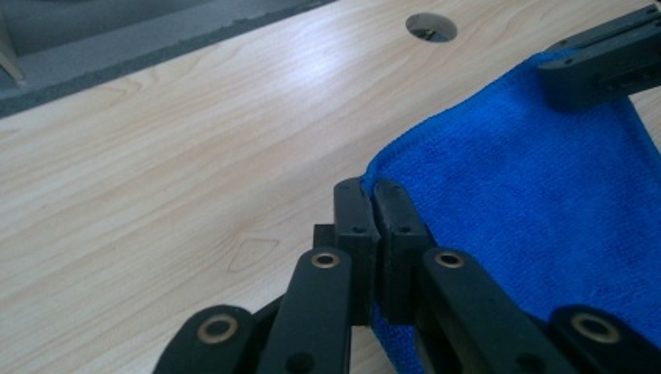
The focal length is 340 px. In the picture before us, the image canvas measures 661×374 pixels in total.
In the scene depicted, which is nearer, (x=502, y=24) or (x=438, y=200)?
(x=438, y=200)

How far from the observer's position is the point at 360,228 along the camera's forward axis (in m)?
0.080

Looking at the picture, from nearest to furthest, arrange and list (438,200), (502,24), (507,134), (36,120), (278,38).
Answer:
(438,200)
(507,134)
(36,120)
(278,38)
(502,24)

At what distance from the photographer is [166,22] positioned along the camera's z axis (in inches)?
49.73

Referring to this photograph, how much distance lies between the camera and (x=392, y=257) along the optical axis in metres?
0.076

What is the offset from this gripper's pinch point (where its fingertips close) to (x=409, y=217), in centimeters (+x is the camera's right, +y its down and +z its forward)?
(0.9, 0.0, -3.2)

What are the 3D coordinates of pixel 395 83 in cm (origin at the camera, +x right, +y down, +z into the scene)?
(5.1, -8.3, 27.1)

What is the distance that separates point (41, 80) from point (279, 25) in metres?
1.174

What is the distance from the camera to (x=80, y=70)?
1099mm

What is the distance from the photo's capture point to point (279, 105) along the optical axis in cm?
25.2

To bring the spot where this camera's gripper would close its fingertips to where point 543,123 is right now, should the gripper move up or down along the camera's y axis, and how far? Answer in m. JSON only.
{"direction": "up", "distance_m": 0.035}

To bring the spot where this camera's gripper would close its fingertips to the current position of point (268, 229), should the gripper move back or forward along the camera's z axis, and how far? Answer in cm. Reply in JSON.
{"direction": "forward", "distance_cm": 8.2}

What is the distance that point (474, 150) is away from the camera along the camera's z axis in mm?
122

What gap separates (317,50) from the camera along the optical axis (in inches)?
11.43

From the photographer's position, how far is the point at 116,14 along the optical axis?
1.277 m

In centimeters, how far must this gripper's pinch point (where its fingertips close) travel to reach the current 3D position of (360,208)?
2.5

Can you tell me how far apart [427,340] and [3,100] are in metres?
1.407

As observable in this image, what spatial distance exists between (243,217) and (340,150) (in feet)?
0.257

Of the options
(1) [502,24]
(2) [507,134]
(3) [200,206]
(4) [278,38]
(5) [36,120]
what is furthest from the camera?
(1) [502,24]

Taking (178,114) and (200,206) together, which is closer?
(200,206)

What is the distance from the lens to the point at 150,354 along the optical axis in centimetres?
15.8

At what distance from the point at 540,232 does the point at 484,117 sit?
53mm

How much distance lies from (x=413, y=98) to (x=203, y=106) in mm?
159

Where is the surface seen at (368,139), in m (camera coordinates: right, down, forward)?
(0.026, -0.033, 0.237)

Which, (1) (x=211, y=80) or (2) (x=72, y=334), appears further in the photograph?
(1) (x=211, y=80)

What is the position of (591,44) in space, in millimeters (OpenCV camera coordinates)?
(103, -57, 133)

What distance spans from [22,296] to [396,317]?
0.195 m
